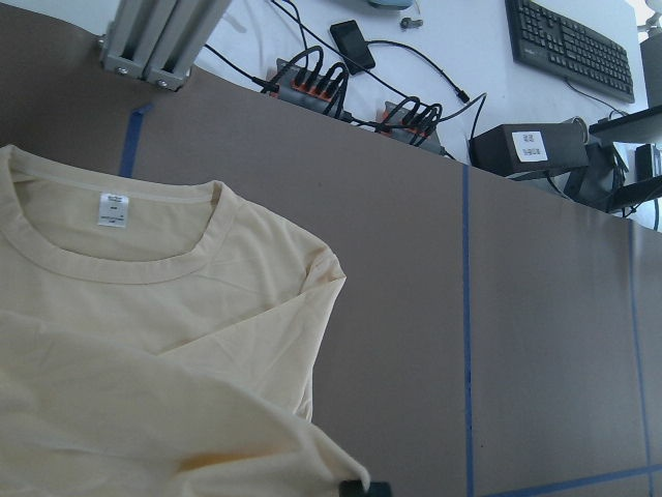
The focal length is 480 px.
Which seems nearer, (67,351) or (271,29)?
(67,351)

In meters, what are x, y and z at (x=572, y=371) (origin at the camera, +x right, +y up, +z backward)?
(0.339, -0.168, -0.676)

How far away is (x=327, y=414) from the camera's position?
1.492 ft

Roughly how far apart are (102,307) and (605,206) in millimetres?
953

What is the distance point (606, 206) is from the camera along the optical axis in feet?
3.186

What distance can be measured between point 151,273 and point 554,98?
2.997 ft

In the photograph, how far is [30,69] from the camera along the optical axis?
0.367m

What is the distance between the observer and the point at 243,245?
439 mm

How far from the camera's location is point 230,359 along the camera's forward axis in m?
0.412

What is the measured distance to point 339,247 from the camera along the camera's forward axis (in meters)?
0.498

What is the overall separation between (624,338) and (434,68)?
53.2 cm

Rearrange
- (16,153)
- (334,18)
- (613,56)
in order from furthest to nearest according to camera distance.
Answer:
(613,56) → (334,18) → (16,153)

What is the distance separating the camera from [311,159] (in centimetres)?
49.8

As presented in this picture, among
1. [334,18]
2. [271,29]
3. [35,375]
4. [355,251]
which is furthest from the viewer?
[334,18]

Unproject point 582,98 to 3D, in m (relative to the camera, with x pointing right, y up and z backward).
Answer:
(0.552, 0.335, -1.054)

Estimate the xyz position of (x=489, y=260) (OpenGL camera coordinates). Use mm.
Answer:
(205, -12, -622)

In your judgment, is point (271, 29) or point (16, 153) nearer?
point (16, 153)

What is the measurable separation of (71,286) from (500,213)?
0.518 meters

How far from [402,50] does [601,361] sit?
0.566 meters

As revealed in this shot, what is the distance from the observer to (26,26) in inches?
14.55

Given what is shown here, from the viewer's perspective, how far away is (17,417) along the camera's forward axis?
28.8 centimetres

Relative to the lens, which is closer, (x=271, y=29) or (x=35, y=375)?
(x=35, y=375)

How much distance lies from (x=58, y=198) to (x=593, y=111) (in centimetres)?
109.4
